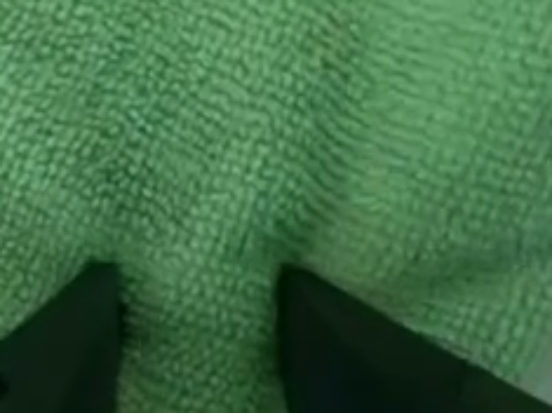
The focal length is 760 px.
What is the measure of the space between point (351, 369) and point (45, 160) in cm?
4.8

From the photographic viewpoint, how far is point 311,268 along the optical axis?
0.347 ft

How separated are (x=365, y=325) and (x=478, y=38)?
4.4 cm

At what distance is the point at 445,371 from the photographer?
78mm

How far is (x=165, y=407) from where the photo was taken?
0.101m

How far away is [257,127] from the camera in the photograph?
0.104m

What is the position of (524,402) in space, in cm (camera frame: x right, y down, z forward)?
(2.1, 1.7, 7.3)

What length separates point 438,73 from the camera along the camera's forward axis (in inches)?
4.25

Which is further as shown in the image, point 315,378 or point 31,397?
point 315,378

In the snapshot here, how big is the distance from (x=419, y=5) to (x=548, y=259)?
3.8cm

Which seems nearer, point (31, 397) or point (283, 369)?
point (31, 397)

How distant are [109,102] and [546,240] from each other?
60 millimetres

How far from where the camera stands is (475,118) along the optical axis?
0.107 metres

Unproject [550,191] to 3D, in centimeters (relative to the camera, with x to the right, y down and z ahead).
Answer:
(3.5, -0.2, 10.7)

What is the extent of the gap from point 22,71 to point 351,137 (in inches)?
1.80

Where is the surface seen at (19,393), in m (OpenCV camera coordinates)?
(-0.023, 0.017, 0.066)

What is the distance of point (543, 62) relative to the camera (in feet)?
0.354

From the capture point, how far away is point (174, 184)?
10.2 cm

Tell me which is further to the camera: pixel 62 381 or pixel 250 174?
pixel 250 174

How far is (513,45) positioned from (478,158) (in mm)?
16

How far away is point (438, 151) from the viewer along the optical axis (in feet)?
0.348
